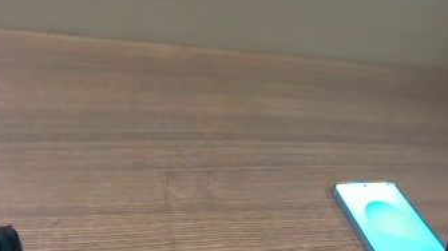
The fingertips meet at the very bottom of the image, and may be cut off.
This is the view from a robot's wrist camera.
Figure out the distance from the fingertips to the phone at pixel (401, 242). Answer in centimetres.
30.7 cm.
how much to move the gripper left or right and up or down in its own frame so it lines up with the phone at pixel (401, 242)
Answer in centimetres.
13.4 cm to the right, 19.3 cm down.
